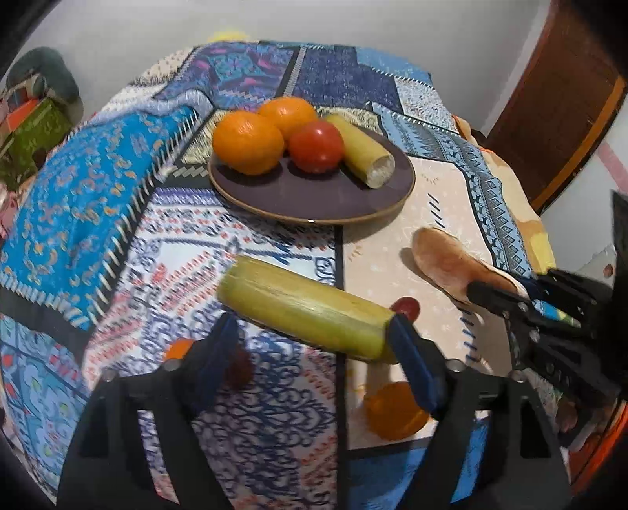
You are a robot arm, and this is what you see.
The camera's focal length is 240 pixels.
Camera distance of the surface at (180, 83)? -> Around 10.2 in.
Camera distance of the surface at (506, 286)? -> Around 4.9 in.
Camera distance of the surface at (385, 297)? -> Around 6.4 in.
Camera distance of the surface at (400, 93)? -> Around 14.9 in.
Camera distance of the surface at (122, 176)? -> Around 6.6 in.
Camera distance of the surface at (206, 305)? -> Around 5.7 in.
